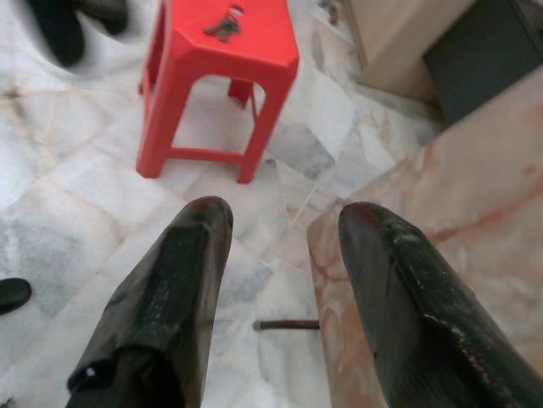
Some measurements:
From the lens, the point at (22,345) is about 673 millimetres away.
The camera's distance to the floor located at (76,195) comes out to 837 millimetres.
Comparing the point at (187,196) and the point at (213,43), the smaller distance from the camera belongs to the point at (213,43).
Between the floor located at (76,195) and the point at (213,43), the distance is 510 millimetres.
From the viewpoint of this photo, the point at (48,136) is 872 millimetres away.
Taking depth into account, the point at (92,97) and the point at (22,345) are 652 millimetres apart.
